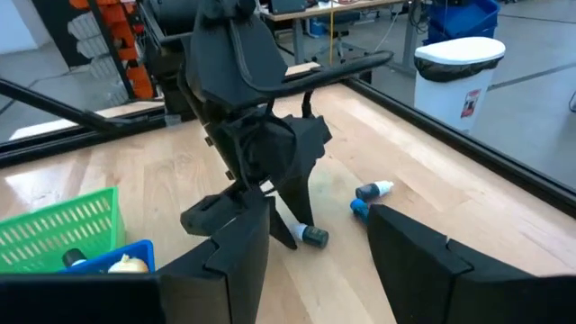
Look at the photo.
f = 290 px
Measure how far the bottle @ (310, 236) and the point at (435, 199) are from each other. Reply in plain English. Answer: ~16.4 centimeters
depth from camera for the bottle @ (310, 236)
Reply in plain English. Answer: About 30.8 centimeters.
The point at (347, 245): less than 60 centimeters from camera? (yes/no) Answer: Yes
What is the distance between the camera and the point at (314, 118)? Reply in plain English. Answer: Roughly 26.1 centimeters.
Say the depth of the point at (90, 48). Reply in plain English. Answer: The depth is 220.1 centimeters.
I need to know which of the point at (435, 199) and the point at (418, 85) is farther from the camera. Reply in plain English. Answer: The more distant is the point at (418, 85).
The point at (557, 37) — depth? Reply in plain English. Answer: Somewhere near 335.9 centimeters.
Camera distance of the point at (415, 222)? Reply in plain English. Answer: The point at (415, 222) sits about 8.5 centimeters away.
